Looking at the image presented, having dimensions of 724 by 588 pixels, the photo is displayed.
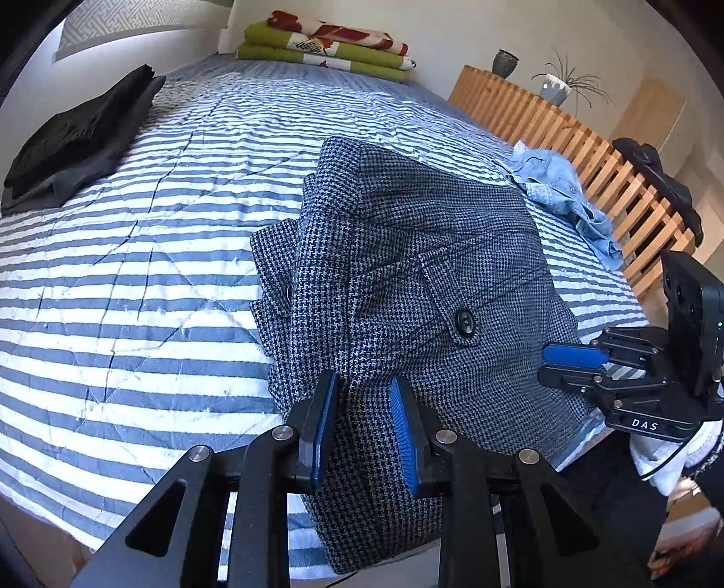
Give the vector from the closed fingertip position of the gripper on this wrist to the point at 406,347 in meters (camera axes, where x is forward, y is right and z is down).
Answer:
(0.020, 0.024, -0.012)

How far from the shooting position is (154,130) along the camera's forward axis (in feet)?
0.989

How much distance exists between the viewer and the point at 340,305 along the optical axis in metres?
0.145

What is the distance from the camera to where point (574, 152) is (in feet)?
2.289

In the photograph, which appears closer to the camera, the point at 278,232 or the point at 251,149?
the point at 278,232

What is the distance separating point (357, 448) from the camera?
117 mm

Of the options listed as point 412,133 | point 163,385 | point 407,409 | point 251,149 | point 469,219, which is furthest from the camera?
point 412,133

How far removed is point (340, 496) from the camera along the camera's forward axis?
4.05 inches

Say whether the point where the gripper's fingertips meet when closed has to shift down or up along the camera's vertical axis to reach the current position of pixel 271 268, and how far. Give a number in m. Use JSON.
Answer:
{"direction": "up", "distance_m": 0.058}

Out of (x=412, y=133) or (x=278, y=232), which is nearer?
(x=278, y=232)

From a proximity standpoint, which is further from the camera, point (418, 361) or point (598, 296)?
point (598, 296)

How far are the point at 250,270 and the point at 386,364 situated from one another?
5.42 inches

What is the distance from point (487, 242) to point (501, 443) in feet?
0.494

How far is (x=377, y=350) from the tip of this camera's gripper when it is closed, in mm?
18

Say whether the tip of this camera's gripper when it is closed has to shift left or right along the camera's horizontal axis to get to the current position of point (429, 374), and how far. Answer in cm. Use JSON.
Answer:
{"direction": "right", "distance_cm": 3.9}

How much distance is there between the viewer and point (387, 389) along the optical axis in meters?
0.137

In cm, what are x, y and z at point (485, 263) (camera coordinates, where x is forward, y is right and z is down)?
(20.1, 9.6, -3.3)

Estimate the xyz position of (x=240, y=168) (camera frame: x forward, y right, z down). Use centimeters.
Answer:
(29.1, -14.9, -16.9)

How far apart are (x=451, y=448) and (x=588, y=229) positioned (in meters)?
0.730

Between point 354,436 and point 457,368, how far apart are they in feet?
0.256

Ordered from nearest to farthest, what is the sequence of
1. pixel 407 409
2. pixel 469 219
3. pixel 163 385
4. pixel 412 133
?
pixel 407 409
pixel 163 385
pixel 469 219
pixel 412 133

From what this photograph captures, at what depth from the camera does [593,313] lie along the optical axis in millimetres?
344

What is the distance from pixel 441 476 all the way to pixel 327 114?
608 millimetres

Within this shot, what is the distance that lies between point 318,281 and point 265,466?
0.328ft

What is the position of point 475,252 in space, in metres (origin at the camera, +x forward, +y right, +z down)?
(0.199, 0.087, -0.041)

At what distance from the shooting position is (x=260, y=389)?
0.163 m

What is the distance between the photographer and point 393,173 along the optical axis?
0.562 ft
